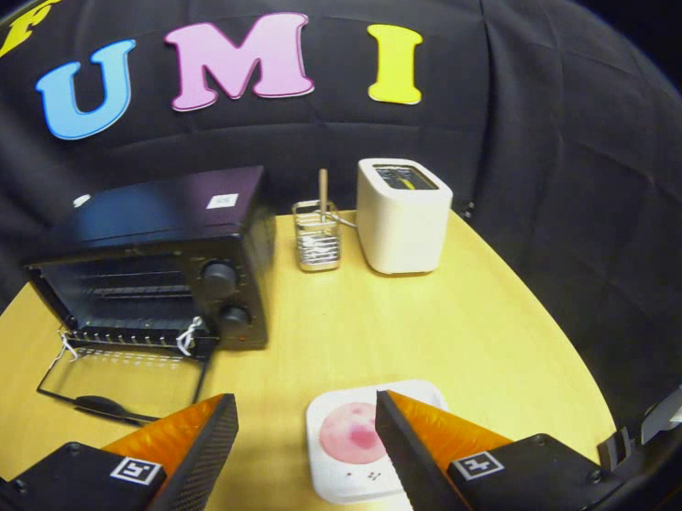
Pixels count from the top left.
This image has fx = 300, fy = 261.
distance camera the bench located at (447, 337)
376 mm
What's the distance from my viewpoint to the point at (236, 215)?
291 mm
How far is it from the point at (313, 186) over to the point at (236, 215)?
575 mm
Which of the point at (331, 310) and the point at (225, 77) is at the front, depth-wise?
the point at (331, 310)
checking depth order, the point at (143, 106) or the point at (346, 409) nearer the camera?
the point at (346, 409)
I'm trying to figure out if the point at (313, 186) or the point at (115, 431) is closer to the camera. Which?
the point at (115, 431)
